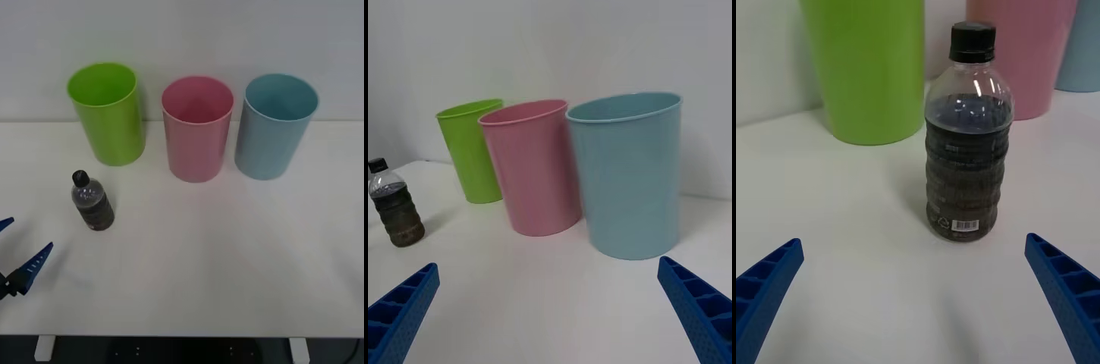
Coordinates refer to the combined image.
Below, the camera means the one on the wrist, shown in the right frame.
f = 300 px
The bottle near x=967, y=137 lies at roughly 8 inches from the camera.
distance from the point at x=817, y=273 to the bottle near x=967, y=137 is roughly 7 inches
The range from the camera to the point at x=1052, y=237 is 11 inches.
The scene depth at the point at x=980, y=87 is 8 inches.
The distance between the lens and the point at x=1050, y=143 is 16 inches.
Of the two, the point at x=817, y=273 and the point at x=896, y=12, the one nearest the camera is the point at x=817, y=273.
The distance between the lens and the point at x=756, y=254 is 11 inches.
